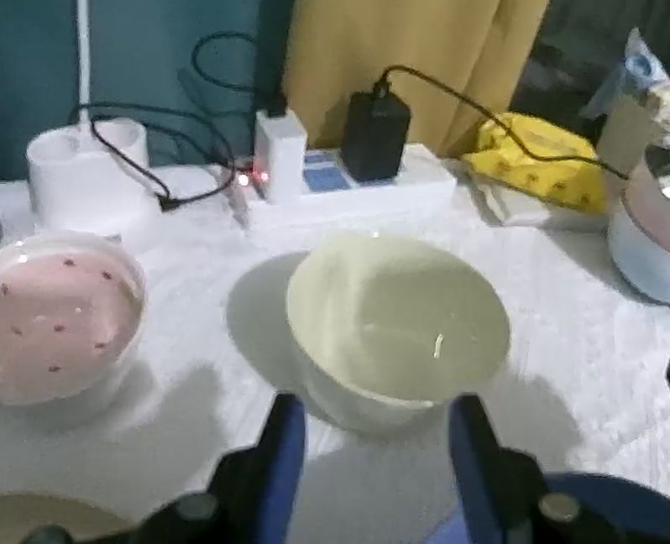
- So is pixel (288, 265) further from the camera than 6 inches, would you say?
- yes
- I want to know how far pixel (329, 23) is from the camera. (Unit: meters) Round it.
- approximately 0.36 meters
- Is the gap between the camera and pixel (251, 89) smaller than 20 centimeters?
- no
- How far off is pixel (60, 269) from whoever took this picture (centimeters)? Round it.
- approximately 28 centimeters
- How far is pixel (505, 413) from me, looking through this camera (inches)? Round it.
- approximately 12 inches
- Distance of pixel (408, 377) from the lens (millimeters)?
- approximately 310 millimeters
